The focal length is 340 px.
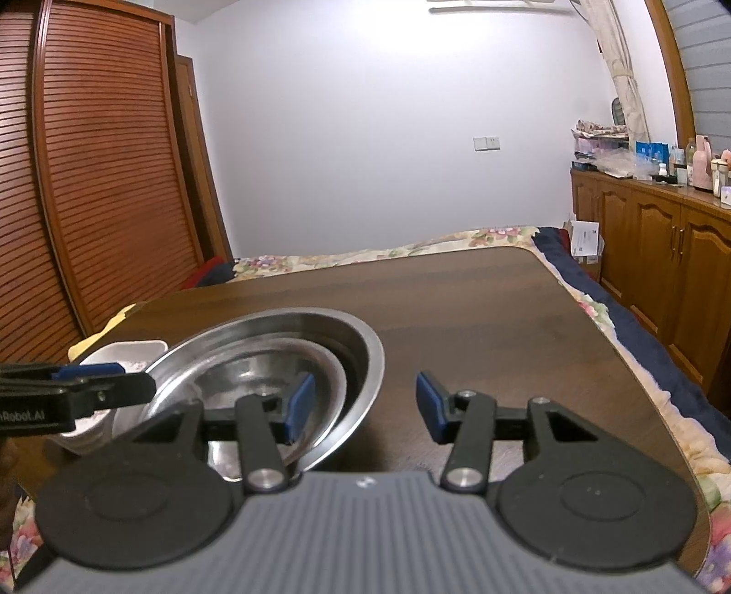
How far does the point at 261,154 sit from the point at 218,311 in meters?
2.106

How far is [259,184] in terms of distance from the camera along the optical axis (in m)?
2.287

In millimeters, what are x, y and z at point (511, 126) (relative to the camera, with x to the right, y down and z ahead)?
(943, -1140, 1865)

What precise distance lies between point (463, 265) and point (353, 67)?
206.6cm

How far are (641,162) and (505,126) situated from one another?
930 mm

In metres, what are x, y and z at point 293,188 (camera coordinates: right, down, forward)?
(-0.521, -0.792, 2.263)

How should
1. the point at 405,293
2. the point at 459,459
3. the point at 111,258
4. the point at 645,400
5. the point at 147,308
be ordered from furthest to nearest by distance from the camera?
1. the point at 111,258
2. the point at 147,308
3. the point at 405,293
4. the point at 645,400
5. the point at 459,459

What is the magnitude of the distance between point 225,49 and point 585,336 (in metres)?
2.792

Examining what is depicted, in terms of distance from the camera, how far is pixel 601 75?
1531 mm

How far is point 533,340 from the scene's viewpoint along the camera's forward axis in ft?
0.832

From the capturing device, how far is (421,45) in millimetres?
1725

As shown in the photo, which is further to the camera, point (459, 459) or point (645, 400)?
point (645, 400)

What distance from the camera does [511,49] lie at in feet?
5.331

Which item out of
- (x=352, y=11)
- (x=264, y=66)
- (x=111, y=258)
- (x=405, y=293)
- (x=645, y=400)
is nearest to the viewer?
(x=645, y=400)

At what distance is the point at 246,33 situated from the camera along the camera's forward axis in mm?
1787

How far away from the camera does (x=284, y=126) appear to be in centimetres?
208.1

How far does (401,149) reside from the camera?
2056mm

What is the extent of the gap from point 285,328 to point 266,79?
7.963 ft

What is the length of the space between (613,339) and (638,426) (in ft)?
2.065

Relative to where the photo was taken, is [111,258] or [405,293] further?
[111,258]

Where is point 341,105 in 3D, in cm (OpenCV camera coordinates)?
(-17.4, -129.1, 197.5)

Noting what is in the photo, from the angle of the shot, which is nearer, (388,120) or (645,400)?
(645,400)

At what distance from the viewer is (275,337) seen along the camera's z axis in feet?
0.709
